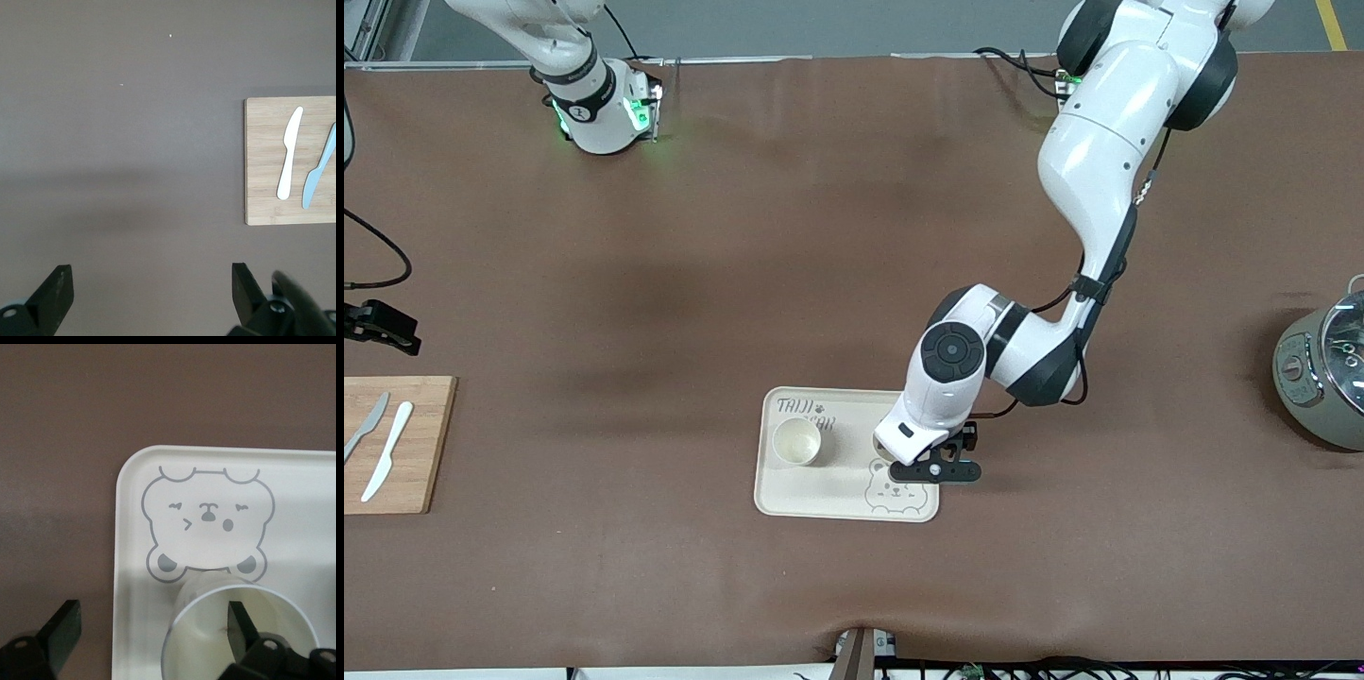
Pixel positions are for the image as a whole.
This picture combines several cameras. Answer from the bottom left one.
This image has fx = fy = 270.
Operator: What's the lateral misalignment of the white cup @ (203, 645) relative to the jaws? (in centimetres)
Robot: Right by 3.5 cm.
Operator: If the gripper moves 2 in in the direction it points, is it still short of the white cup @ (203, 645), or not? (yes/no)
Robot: No.
